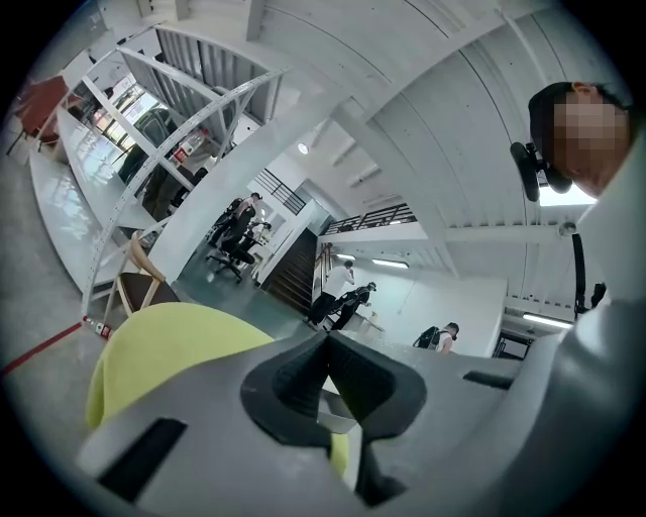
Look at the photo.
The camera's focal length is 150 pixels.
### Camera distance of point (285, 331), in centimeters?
Maybe 194 cm.

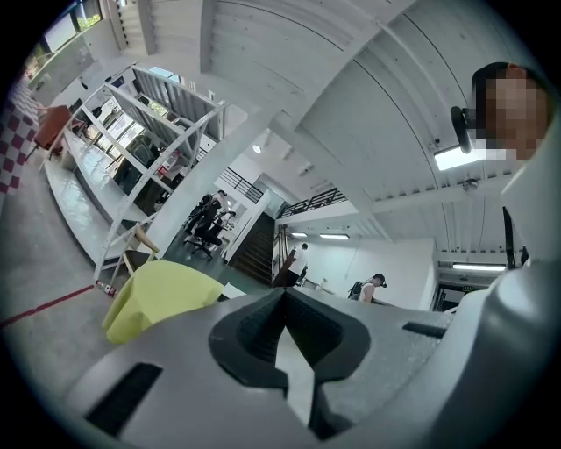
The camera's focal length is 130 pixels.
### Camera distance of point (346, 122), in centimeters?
Maybe 143 cm.

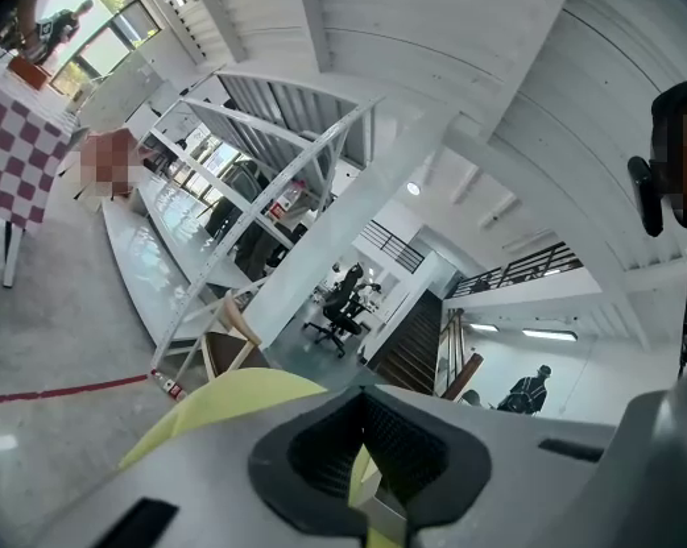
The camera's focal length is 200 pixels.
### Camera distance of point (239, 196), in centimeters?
Maybe 92 cm.

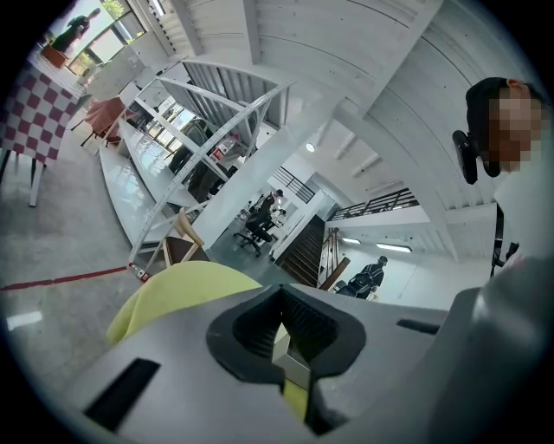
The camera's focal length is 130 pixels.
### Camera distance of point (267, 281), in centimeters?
Maybe 198 cm.

